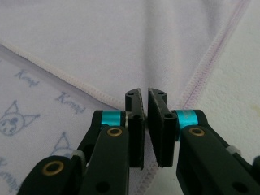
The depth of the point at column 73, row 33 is eighteen centimetres.
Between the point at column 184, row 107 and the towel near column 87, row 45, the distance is eleven centimetres.
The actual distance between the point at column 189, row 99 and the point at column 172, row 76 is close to three centimetres.
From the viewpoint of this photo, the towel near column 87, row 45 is seventeen centimetres away.
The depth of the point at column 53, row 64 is sixteen centimetres.
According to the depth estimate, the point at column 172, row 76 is fourteen centimetres from the camera.
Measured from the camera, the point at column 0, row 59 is seventeen centimetres away.
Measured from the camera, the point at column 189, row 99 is twelve centimetres away.
